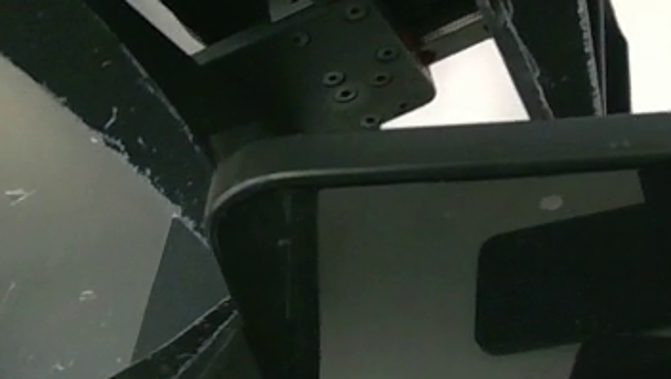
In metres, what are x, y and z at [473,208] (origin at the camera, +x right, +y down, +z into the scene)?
(0.017, 0.002, 0.102)

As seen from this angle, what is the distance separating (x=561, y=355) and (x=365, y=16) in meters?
0.09

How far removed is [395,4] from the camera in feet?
0.63

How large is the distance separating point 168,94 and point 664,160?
0.10 m

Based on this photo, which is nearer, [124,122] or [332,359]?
[332,359]

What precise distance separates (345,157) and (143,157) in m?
0.09

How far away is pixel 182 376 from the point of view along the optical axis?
0.316 ft

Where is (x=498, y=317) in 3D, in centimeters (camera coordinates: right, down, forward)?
(2.3, 1.8, 11.6)

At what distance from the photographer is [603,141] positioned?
9.7cm

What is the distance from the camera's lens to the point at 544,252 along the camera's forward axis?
10.7 centimetres

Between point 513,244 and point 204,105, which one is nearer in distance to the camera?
point 513,244

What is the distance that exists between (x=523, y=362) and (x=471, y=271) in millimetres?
22

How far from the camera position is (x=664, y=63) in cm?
44.7

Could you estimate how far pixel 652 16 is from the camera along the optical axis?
0.47 meters

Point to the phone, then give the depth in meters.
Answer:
(454, 357), 0.122 meters

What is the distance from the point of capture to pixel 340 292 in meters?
0.11

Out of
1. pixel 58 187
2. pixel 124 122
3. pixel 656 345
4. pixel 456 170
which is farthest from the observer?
pixel 58 187

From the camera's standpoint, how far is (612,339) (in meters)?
0.12
